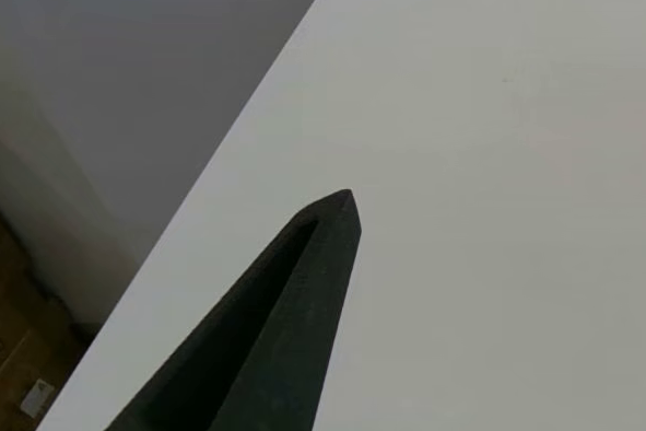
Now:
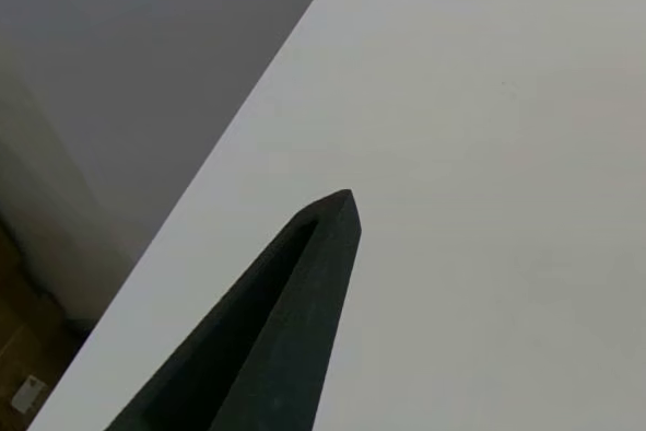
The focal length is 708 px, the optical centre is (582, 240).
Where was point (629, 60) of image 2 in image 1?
[630, 57]
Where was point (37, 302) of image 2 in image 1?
[44, 306]
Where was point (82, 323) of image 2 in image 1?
[88, 326]
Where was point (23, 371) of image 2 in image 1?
[32, 375]
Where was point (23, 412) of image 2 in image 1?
[32, 416]
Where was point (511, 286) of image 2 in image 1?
[513, 284]
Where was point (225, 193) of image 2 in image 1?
[227, 194]
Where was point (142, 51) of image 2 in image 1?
[145, 55]
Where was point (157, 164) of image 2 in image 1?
[162, 167]
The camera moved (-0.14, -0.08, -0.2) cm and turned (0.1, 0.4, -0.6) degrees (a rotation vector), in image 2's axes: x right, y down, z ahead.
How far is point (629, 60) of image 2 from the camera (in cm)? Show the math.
Same point in image 1: (630, 57)
Lens distortion: small
With the camera's turn undone = (630, 57) rotated by (-0.1, -0.4, 0.6) degrees = (627, 59)
Disparity in x = 627 - 629 = -2 px, too small to triangulate
Depth by eye ≈ 55.1 cm
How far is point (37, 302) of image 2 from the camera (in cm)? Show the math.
Same point in image 1: (44, 306)
Lens distortion: too large to triangulate
Depth by eye ≈ 107.2 cm
